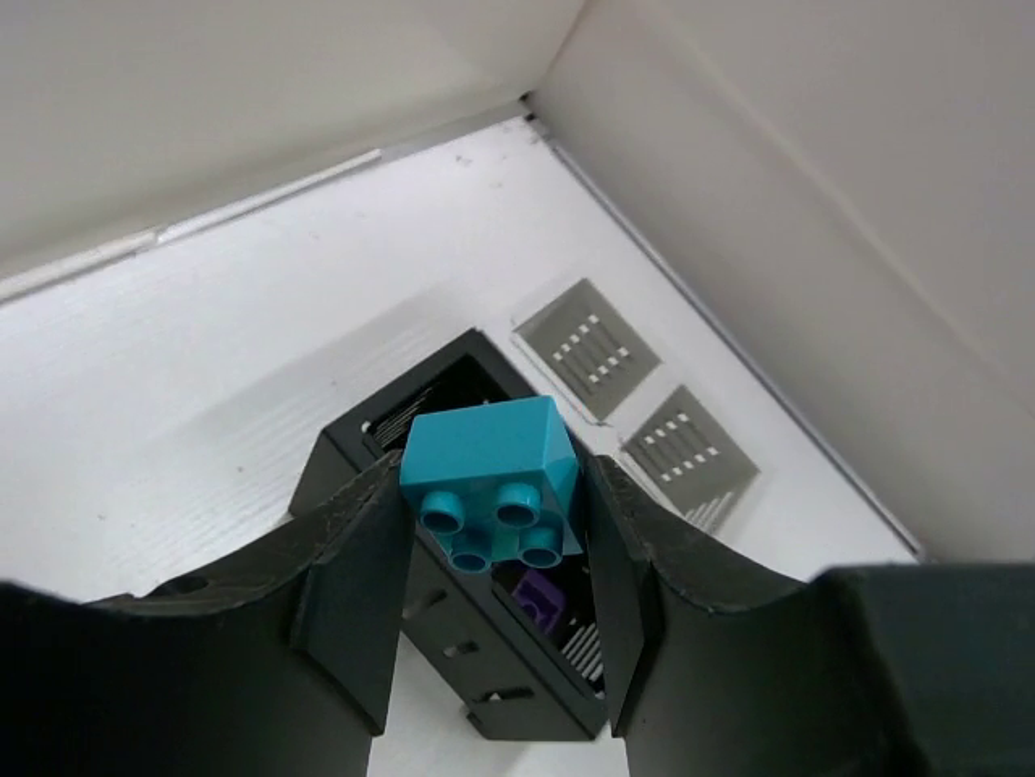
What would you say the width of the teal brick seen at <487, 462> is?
3.5 centimeters
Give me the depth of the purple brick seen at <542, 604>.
39.1 centimeters
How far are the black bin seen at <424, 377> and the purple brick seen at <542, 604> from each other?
16.5 centimeters
